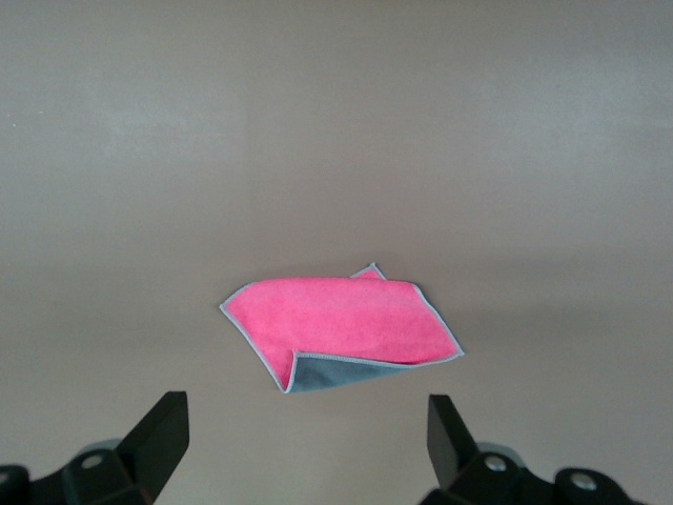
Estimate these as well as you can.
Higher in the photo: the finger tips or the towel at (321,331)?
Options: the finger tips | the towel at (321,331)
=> the towel at (321,331)
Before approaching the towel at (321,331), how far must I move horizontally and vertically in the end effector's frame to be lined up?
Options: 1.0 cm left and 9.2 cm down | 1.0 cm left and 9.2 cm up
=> 1.0 cm left and 9.2 cm down
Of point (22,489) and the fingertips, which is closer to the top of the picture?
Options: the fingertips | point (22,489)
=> the fingertips
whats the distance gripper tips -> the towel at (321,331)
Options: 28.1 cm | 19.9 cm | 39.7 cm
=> 39.7 cm
